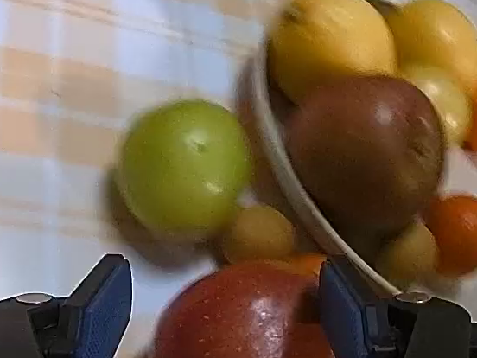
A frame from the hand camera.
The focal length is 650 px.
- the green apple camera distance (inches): 7.9
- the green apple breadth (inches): 1.6
